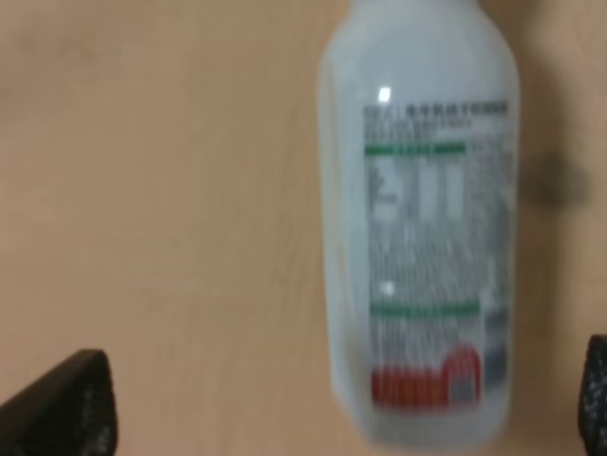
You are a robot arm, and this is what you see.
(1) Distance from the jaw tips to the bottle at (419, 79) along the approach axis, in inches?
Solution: around 2.4 in
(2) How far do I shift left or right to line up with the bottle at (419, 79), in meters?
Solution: right 0.025 m
